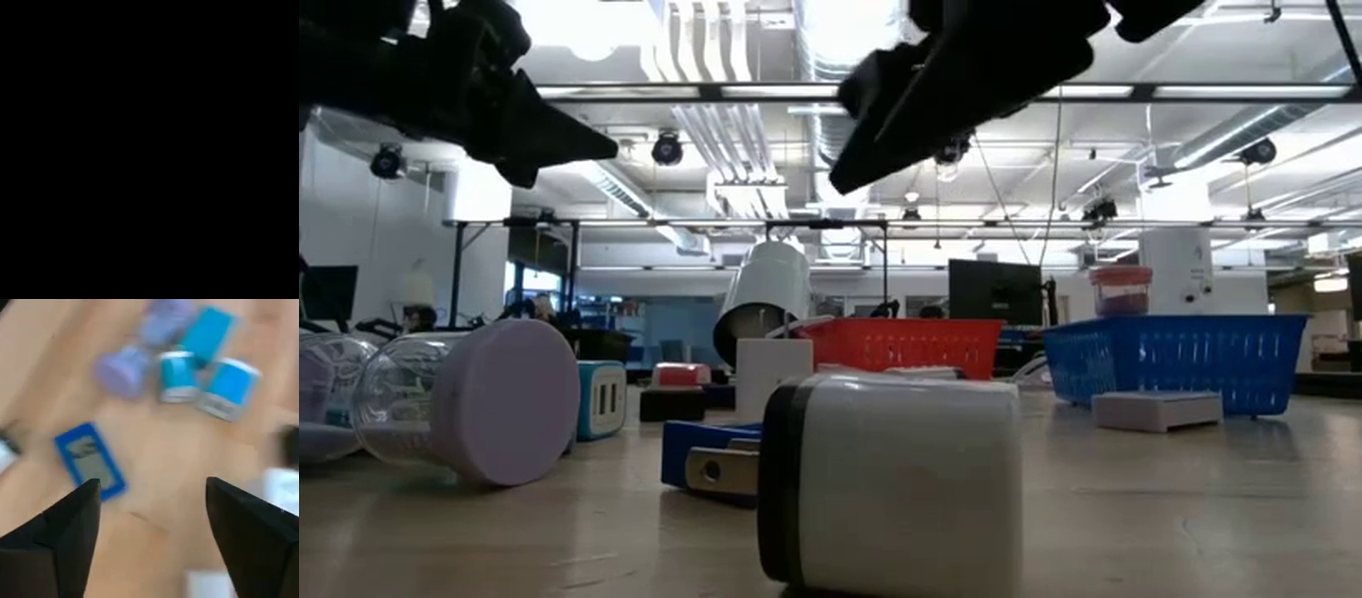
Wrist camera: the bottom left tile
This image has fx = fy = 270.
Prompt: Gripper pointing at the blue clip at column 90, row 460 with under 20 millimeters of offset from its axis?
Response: no

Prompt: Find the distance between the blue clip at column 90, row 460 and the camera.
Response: Its depth is about 211 millimeters.

